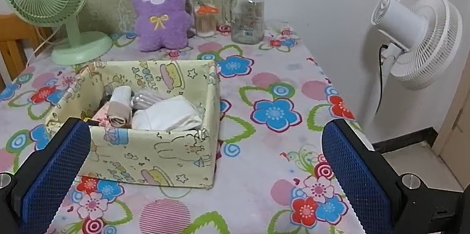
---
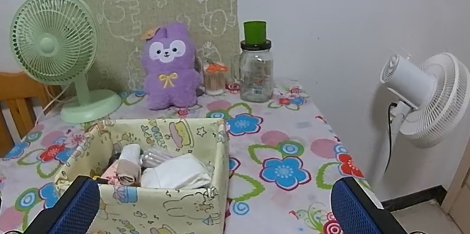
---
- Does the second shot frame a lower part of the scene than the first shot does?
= no
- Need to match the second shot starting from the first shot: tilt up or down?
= up
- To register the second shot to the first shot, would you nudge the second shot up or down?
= up
